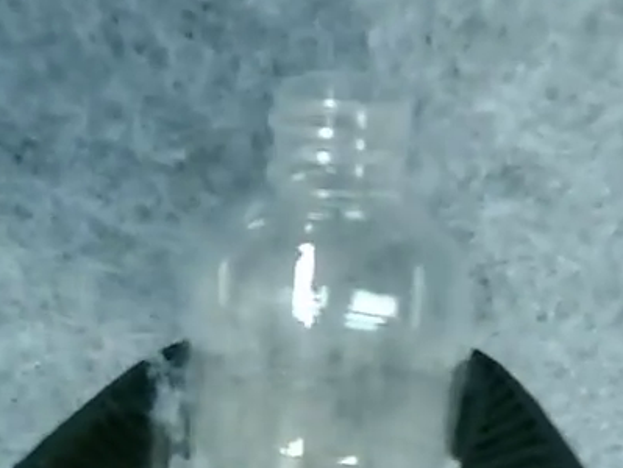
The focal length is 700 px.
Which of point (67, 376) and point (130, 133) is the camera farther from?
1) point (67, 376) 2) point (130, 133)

1) point (67, 376)

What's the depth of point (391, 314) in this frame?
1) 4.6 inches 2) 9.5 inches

1) 4.6 inches

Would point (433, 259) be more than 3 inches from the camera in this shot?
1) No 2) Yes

2) Yes

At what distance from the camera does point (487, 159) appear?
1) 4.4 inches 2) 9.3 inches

1) 4.4 inches

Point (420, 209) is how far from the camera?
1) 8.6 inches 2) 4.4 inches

2) 4.4 inches

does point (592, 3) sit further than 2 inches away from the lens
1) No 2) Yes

2) Yes

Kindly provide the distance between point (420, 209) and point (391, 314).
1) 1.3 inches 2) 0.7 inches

2) 0.7 inches

